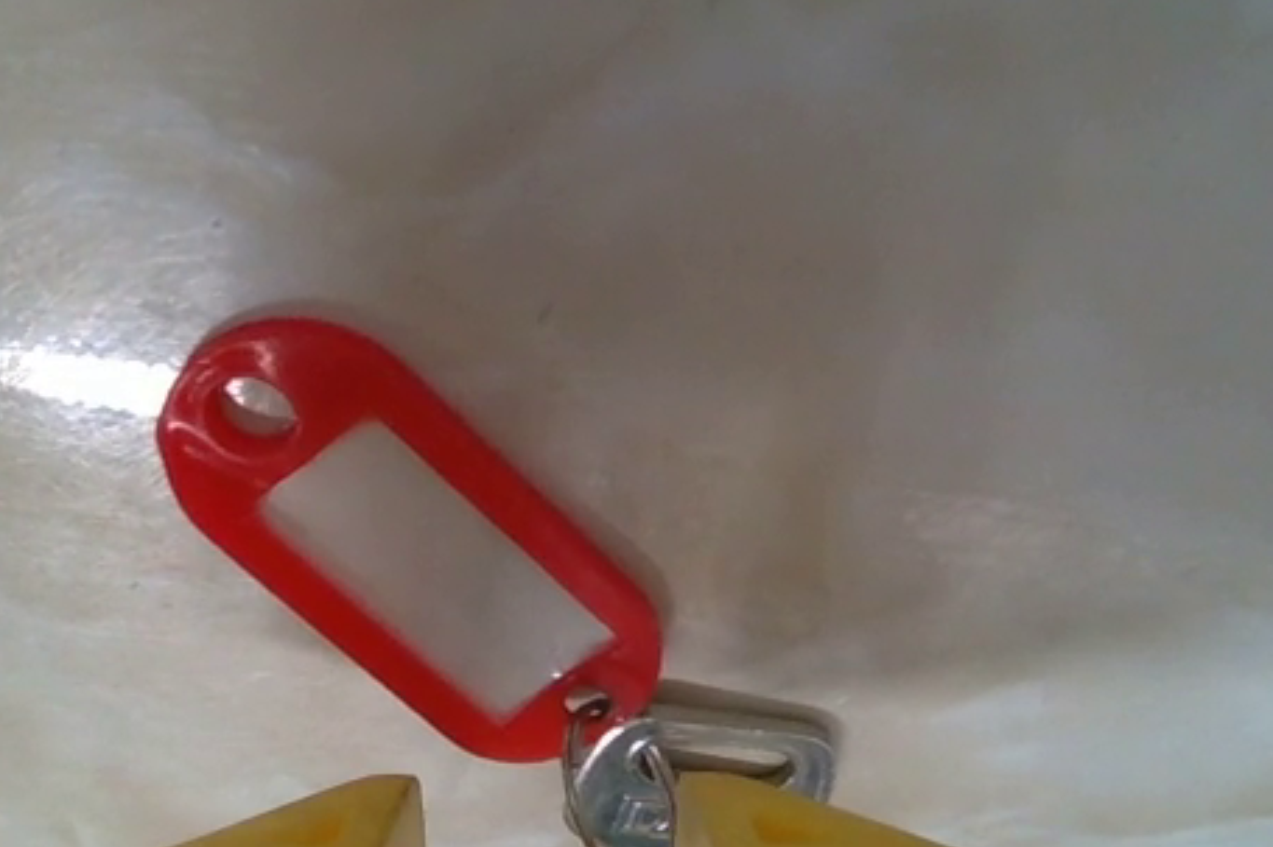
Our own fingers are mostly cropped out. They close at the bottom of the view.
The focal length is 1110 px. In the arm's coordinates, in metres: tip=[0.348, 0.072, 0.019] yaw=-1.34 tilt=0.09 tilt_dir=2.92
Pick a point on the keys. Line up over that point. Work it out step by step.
Keys: pixel (407, 554)
Spot straight below the gripper: (556, 735)
Gap right in the picture ≈ -0.012 m
Gap up in the picture ≈ 0.021 m
Picture right, in the arm's axes = (cos(yaw), sin(yaw)) = (cos(-1.34), sin(-1.34)) = (0.229, -0.973)
Picture up, in the arm's axes = (-sin(yaw), cos(yaw)) = (0.973, 0.229)
Move = gap right × picture right + gap up × picture up = -0.012 × (0.229, -0.973) + 0.021 × (0.973, 0.229) = (0.018, 0.016) m
New position = tip + move = (0.348, 0.072) + (0.018, 0.016) = (0.366, 0.088) m
Length of the move = √(0.018² + 0.016²) = 0.024 m
Already lined up (within 0.02 m)? 0.024 ≥ 0.02, so no
